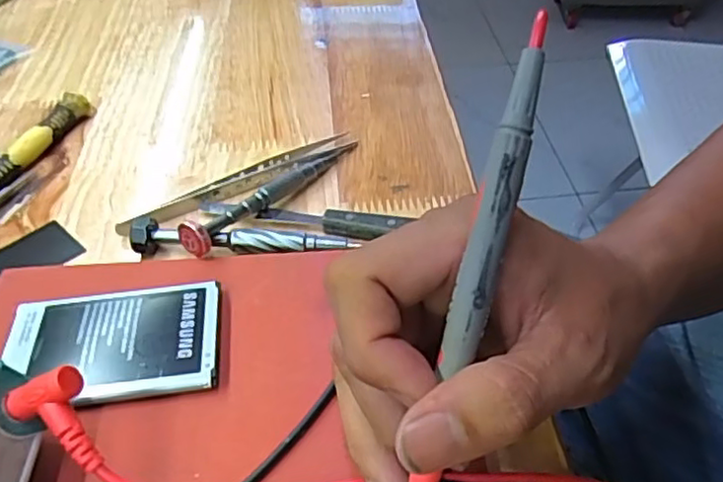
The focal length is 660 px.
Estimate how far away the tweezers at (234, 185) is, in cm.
33.8
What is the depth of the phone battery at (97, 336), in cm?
25.4
